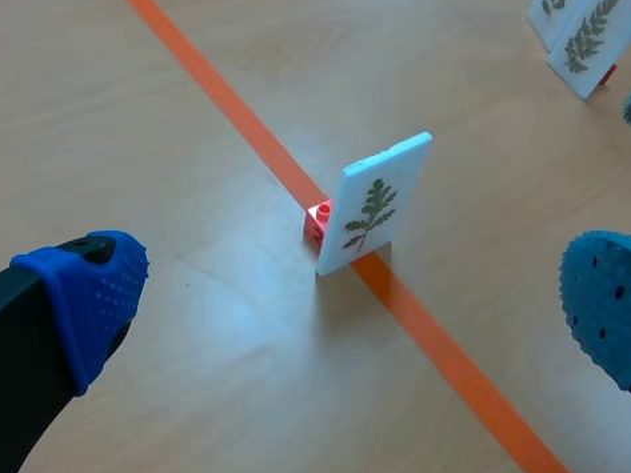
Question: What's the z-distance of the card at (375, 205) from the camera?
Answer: 11.1 inches

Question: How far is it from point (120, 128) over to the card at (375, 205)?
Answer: 7.3 inches

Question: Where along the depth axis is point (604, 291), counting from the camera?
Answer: 3.8 inches

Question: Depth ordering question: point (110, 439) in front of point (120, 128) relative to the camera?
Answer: yep

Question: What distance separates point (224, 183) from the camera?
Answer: 13.3 inches

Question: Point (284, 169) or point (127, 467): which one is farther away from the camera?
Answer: point (284, 169)

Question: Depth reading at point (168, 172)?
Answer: 13.2 inches

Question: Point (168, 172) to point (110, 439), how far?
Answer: 6.4 inches

